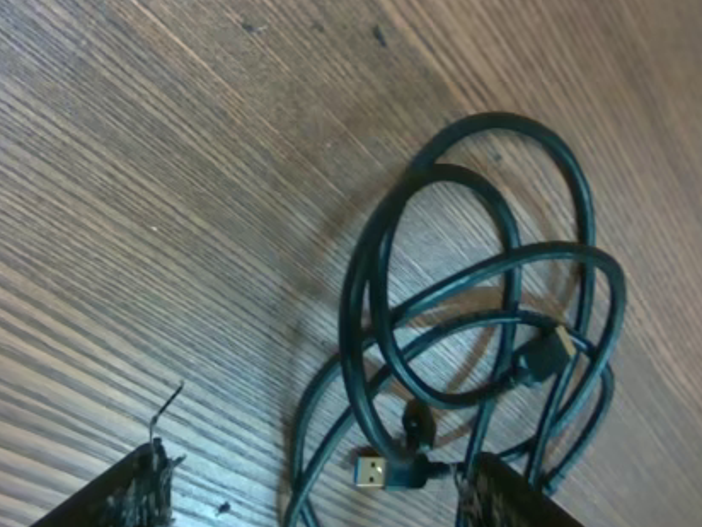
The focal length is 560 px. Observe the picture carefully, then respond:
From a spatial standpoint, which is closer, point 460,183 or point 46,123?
point 46,123

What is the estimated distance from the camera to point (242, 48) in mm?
147

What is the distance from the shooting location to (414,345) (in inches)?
7.89

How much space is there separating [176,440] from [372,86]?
13.4 cm

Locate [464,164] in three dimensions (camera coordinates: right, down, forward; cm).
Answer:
(3.8, -3.3, 18.9)

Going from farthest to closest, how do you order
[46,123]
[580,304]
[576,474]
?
[576,474], [580,304], [46,123]

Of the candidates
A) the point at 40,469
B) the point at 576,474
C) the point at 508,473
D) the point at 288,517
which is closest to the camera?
the point at 508,473

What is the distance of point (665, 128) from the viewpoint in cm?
21.8

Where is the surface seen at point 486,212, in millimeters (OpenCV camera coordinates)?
(48, -18, 200)

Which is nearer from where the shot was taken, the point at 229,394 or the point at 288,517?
the point at 229,394

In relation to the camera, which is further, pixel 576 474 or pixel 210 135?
pixel 576 474

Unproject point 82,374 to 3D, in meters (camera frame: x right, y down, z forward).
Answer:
(-0.083, 0.034, 0.165)

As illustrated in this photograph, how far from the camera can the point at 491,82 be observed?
18.0cm

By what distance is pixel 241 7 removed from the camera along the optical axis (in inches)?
5.64

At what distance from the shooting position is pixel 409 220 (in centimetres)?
18.9

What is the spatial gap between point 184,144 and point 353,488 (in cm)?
15.8

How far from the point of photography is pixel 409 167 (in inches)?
7.10

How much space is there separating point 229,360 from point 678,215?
0.197 meters

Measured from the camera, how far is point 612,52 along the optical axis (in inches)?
7.63

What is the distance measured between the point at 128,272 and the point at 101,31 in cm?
6.4

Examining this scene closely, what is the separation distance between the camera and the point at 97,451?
0.582 ft

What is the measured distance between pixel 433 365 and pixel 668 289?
0.123m

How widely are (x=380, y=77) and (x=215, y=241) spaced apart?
0.226ft
